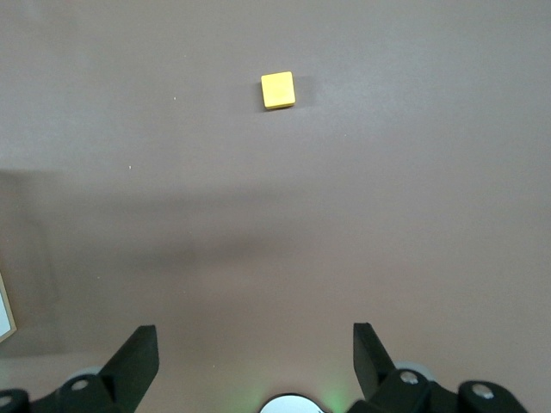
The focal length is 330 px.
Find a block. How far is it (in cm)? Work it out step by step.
Position in the image: (278, 89)
Opposite edges: (275, 73), (280, 108)
Apparent size = √((280 - 275)² + (108 - 73)²) = 35 px
True size ≈ 5.4 cm
Distance = focal length · true size / apparent size = 330 · 5.4 / 35 = 50.9 cm
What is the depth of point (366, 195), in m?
0.615
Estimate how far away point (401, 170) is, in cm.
60.2
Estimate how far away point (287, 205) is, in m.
0.626
